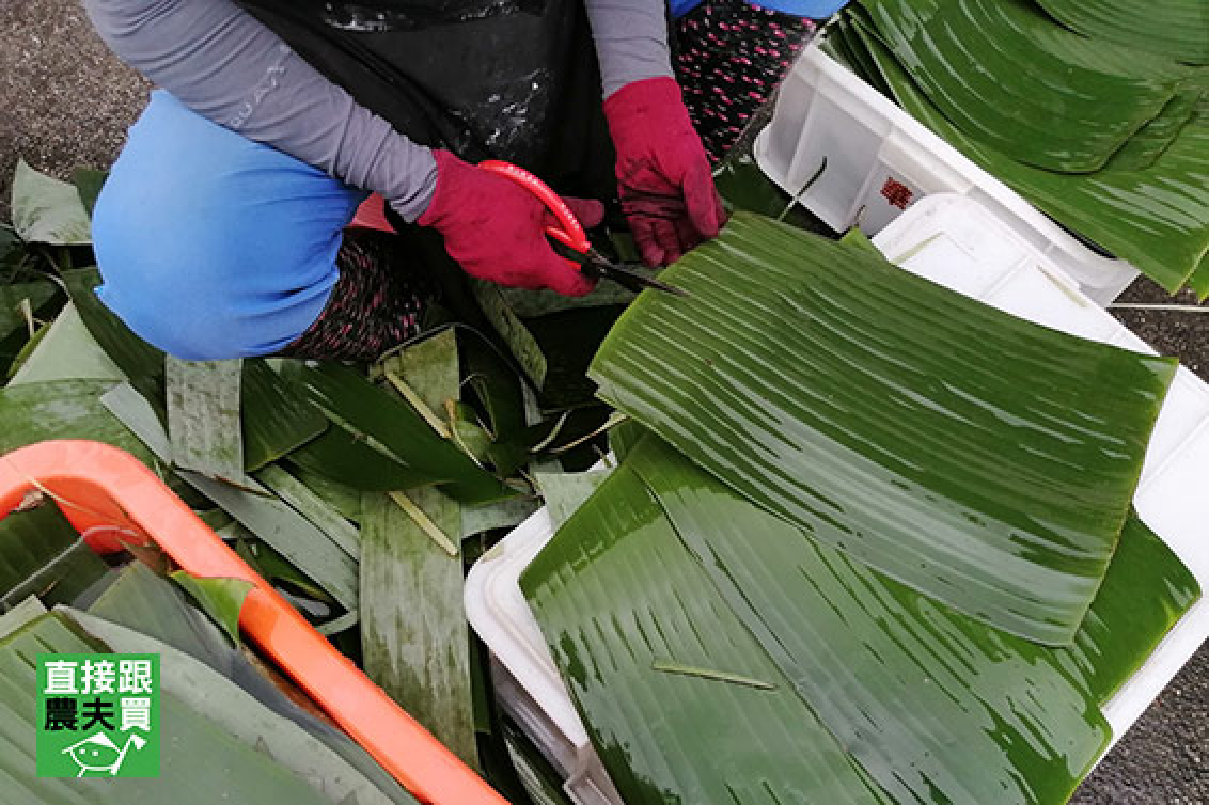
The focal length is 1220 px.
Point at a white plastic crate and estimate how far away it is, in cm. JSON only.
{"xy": [896, 169], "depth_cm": 114.8}
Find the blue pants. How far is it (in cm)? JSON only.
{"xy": [216, 238], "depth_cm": 91.4}
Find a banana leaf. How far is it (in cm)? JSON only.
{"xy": [896, 419], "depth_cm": 88.6}
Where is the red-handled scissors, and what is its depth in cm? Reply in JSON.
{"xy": [575, 233], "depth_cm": 100.0}
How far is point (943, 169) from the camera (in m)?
1.102
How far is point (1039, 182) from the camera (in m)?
1.113
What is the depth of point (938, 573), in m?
0.850
